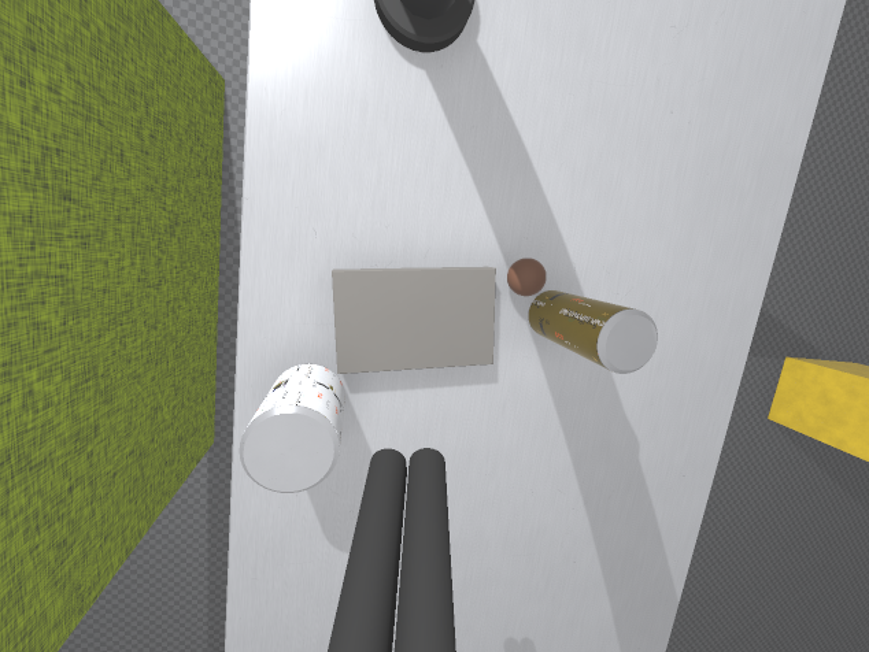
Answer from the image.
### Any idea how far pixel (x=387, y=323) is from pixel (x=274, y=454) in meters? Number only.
0.149

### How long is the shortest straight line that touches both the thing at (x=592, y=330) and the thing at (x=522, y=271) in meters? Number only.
0.011

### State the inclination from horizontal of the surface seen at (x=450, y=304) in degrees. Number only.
0

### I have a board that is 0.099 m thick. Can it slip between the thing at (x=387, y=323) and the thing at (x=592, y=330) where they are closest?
no

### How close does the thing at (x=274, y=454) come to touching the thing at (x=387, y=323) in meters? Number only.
0.007

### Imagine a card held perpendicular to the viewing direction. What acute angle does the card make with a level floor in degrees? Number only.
16

